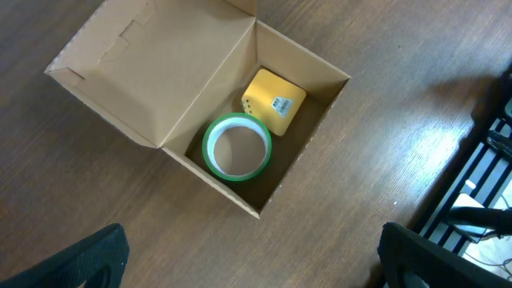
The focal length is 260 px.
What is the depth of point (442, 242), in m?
0.343
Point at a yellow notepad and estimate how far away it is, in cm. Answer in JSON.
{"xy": [273, 98], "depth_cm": 38.0}
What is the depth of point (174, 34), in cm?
31.0
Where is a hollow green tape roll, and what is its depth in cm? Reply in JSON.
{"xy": [234, 120], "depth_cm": 34.8}
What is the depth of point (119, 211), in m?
0.372
